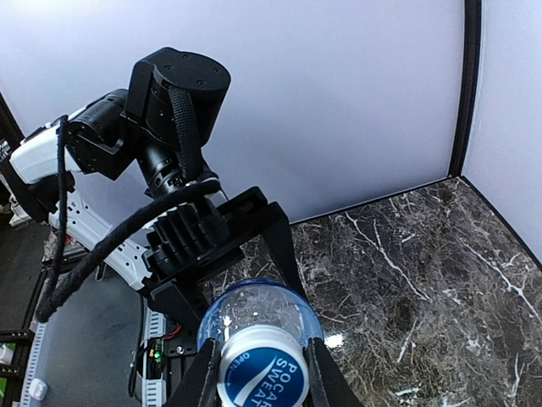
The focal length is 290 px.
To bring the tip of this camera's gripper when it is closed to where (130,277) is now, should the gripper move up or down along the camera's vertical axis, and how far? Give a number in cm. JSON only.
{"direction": "down", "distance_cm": 6.7}

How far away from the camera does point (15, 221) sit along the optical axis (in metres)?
0.918

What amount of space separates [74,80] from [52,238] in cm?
59.6

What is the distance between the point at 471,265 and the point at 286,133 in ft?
1.537

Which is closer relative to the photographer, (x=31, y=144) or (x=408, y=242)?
(x=31, y=144)

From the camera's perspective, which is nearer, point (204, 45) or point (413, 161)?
point (204, 45)

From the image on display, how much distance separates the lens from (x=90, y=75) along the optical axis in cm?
42.9

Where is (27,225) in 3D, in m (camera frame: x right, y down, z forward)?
(-0.985, 0.088, 0.935)

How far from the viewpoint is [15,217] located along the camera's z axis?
3.030 feet

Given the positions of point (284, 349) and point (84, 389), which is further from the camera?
point (84, 389)

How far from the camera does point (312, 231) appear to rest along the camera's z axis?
0.642 meters

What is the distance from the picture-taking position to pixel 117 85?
454 millimetres

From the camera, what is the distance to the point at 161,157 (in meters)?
0.223

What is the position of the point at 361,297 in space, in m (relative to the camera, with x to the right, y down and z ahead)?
(0.181, 0.171, 0.495)

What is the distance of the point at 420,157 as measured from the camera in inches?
26.10

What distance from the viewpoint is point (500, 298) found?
15.79 inches

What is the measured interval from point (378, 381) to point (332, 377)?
1.377 ft

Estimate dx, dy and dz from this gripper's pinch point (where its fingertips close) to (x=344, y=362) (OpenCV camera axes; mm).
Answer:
(132, 207, 320)

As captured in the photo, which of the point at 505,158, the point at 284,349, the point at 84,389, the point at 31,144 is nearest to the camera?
the point at 284,349

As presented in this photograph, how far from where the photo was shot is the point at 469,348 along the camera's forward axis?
362 millimetres

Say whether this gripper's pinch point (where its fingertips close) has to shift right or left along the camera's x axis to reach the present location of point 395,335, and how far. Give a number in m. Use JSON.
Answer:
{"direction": "right", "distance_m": 0.224}

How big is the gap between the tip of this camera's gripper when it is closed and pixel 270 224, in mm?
116

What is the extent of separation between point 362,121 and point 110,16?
0.533 metres

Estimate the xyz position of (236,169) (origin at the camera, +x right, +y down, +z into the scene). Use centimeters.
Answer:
(-5.5, -7.3, 60.6)

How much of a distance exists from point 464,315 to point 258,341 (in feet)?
1.679

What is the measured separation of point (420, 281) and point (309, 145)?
1.167 feet

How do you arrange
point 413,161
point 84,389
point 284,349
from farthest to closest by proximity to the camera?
point 413,161, point 84,389, point 284,349
